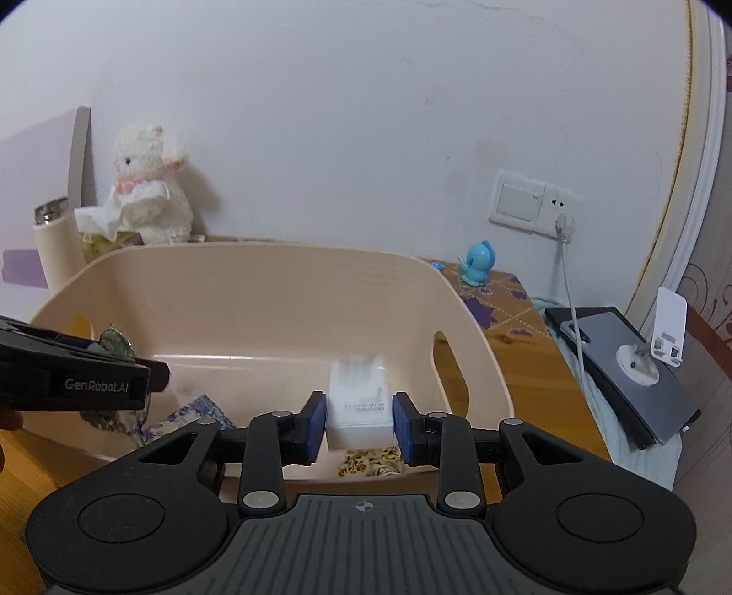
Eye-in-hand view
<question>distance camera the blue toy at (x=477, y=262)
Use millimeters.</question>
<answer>493 mm</answer>
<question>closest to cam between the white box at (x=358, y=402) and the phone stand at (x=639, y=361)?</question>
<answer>the white box</answer>
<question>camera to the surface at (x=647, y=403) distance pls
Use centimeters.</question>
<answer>37.6 cm</answer>
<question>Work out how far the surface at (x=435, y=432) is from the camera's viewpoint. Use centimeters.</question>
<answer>9.7 cm</answer>
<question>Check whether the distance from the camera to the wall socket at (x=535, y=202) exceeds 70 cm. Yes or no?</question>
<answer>no</answer>
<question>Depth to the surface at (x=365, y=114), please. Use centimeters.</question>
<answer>45.2 cm</answer>
